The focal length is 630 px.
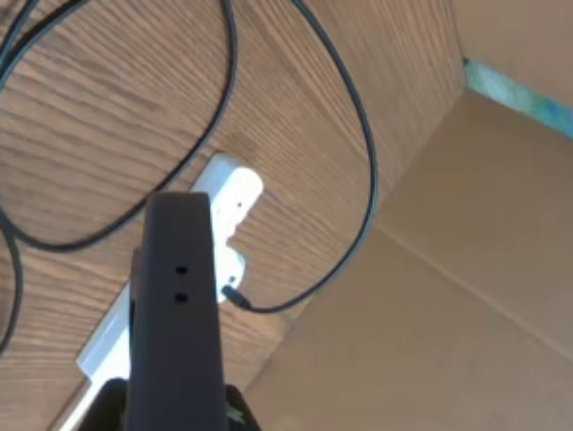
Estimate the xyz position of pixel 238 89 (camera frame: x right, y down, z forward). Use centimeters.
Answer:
(-3.6, -9.2, 45.7)

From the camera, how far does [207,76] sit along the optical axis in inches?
16.50

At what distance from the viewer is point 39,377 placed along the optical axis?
461mm

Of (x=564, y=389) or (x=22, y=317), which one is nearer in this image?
(x=22, y=317)

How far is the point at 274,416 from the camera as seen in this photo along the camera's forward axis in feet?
2.737

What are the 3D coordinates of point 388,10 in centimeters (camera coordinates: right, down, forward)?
(8.8, -18.1, 56.7)

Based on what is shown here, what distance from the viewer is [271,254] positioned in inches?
26.26

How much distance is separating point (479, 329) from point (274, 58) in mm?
453

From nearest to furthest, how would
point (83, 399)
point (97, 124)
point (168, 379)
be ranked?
point (168, 379) → point (97, 124) → point (83, 399)

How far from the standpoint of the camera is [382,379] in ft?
2.625

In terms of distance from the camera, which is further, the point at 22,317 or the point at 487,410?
the point at 487,410

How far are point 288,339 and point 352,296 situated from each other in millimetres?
102

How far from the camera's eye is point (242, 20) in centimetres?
41.6

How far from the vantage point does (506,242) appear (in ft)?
2.574

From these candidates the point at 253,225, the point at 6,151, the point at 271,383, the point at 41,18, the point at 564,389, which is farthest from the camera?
the point at 271,383

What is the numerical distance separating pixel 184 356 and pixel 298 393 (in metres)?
0.782

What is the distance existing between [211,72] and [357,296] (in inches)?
18.84

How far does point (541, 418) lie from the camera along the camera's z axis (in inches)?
28.91

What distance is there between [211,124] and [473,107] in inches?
18.81

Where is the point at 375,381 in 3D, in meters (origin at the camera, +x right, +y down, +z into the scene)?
(0.104, 0.202, 0.803)

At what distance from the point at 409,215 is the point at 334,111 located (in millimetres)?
273

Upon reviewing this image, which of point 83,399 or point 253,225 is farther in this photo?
point 253,225

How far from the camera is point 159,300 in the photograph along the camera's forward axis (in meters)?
0.083
